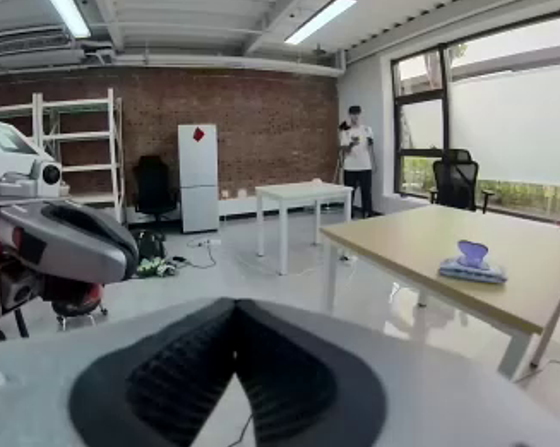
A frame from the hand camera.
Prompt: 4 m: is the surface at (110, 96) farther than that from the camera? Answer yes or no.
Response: no

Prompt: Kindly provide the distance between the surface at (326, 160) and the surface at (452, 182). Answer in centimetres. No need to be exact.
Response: Looks like 277 cm.

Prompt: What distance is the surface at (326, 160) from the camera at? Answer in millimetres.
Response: It's 5292 mm away.

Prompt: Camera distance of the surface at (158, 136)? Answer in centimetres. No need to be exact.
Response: About 368 cm from the camera.

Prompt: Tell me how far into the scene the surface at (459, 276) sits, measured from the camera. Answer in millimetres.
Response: The depth is 831 mm.

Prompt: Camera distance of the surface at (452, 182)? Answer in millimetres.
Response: The depth is 2919 mm.

